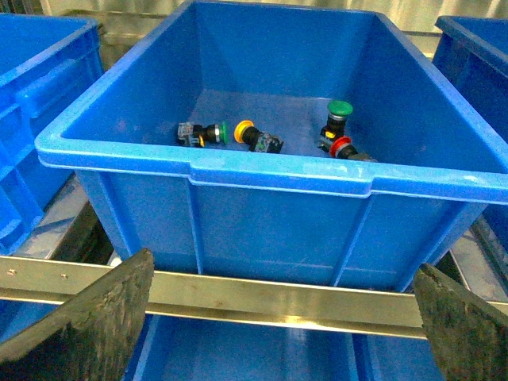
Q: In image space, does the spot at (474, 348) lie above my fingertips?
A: no
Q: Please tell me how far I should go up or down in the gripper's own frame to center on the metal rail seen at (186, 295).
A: 6.9 inches down
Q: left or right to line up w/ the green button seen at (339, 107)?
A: right
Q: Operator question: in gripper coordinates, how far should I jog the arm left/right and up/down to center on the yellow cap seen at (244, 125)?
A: 0.9 inches left; 3.4 inches down
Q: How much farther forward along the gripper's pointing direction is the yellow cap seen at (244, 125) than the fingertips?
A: 16.4 inches
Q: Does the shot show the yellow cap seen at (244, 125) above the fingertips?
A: yes
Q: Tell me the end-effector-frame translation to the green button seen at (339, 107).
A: 5.0 inches right; 2.4 inches down; 16.8 inches forward
